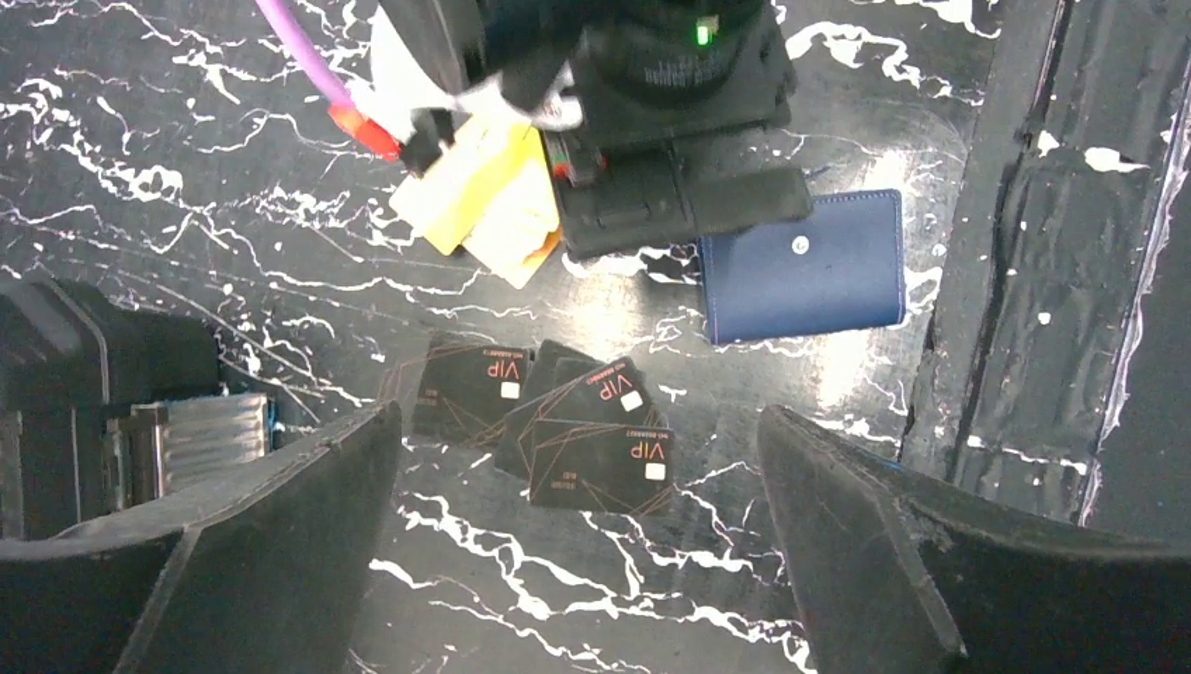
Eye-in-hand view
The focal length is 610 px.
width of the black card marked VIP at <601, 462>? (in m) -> 0.05 m
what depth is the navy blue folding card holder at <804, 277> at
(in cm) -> 33 cm
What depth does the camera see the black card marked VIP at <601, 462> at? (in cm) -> 37 cm
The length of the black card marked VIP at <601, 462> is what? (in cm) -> 8 cm
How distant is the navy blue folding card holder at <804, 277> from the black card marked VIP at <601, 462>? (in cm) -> 16 cm
